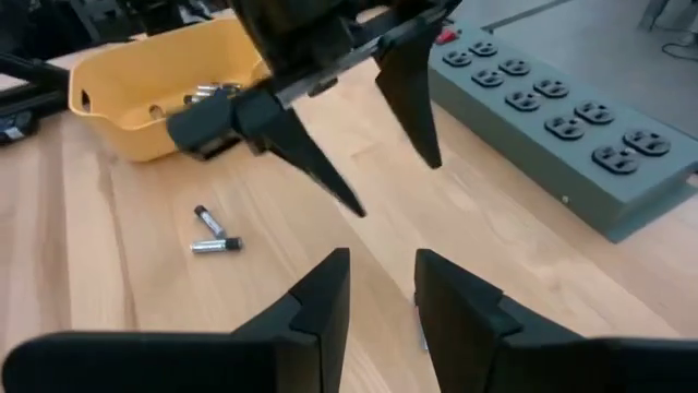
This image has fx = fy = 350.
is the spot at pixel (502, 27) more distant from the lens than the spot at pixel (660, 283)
yes

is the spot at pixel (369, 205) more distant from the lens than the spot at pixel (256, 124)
yes

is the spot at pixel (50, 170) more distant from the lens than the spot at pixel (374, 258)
yes

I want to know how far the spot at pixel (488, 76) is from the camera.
around 37.7 cm

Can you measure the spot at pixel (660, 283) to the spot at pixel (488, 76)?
around 24.0 cm

